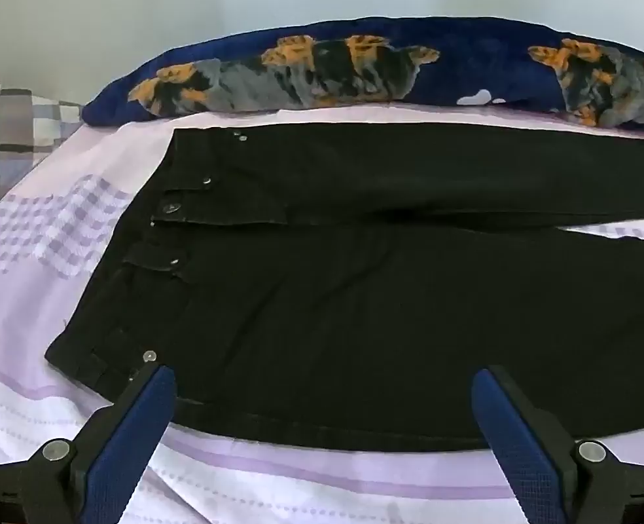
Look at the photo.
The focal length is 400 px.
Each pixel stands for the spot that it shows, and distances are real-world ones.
Q: How far is point (396, 300) away from point (75, 213)?
A: Approx. 0.342 metres.
Q: How far is point (75, 213) from me, looking through this camera?
A: Approx. 0.377 metres.
Q: Has point (526, 147) got more than 0.2 metres of space between it and the camera?
A: Yep.
